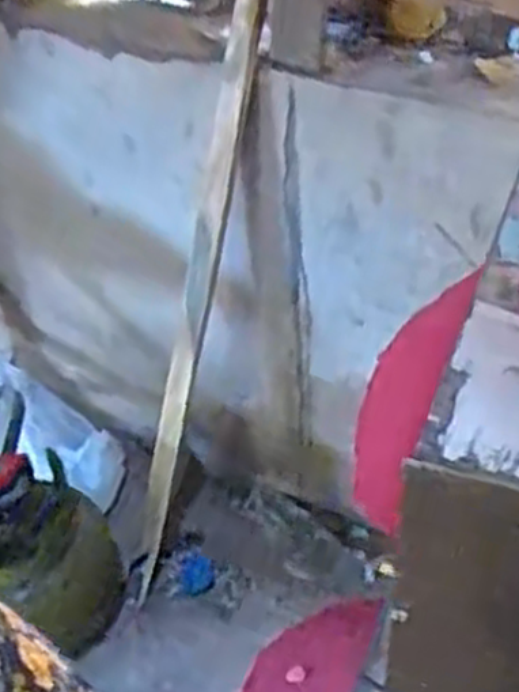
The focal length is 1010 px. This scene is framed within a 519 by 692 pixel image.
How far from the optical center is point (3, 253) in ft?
5.14

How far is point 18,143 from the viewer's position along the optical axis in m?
1.39

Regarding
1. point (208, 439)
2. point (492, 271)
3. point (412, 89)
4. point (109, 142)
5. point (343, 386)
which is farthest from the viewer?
point (208, 439)

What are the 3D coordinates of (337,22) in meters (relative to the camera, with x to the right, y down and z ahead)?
(0.096, -0.393, 1.232)

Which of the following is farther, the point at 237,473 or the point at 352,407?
the point at 237,473

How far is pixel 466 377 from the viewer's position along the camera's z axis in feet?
1.59

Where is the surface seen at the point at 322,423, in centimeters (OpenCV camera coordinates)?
(9.6, 11.7, 152.2)

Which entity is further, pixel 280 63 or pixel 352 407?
pixel 352 407

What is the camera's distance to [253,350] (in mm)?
1495

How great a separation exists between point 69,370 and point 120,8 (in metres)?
0.62

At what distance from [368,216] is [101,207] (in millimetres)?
377

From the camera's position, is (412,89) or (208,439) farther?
(208,439)

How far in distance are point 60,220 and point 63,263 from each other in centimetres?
7.9

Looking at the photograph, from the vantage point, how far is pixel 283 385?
1512 millimetres

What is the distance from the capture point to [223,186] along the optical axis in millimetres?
1298

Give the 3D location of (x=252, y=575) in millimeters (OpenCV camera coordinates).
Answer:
(-10, 357, 1571)

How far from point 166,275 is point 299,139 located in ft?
0.99

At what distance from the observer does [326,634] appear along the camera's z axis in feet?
4.86

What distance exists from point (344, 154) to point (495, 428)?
0.78 metres

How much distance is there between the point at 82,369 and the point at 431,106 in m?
0.79

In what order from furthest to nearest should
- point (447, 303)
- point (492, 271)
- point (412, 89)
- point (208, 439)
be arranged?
point (208, 439) > point (412, 89) > point (447, 303) > point (492, 271)

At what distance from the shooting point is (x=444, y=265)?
1.22 meters

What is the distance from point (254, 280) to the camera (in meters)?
1.40
